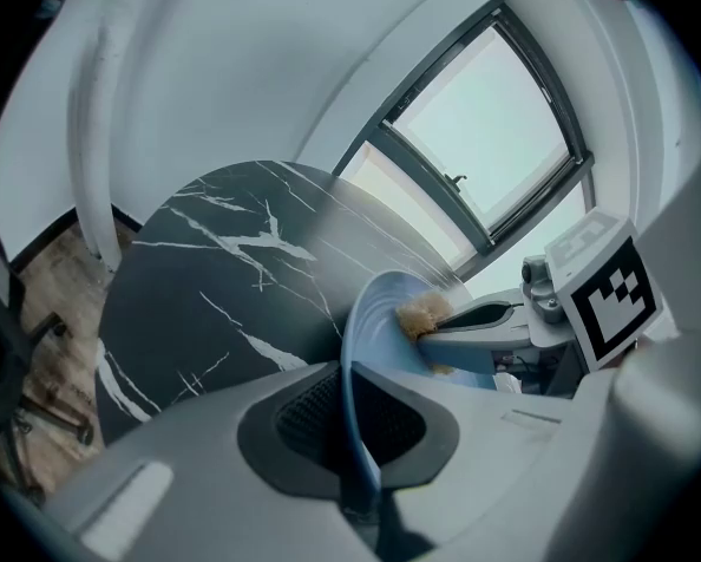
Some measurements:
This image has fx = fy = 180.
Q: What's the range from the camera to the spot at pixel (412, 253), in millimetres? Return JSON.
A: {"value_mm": 396}
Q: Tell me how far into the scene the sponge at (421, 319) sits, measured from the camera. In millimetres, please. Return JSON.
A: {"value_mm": 167}
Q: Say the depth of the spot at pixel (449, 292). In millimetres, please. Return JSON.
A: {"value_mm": 406}
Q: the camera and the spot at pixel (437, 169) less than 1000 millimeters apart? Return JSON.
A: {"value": true}
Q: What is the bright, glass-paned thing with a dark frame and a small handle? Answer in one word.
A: window
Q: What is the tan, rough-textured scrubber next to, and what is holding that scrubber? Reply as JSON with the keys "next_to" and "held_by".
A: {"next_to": "blue dish", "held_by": "another gripper"}
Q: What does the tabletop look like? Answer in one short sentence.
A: It is a dark, rounded tabletop with white marble-like veins.
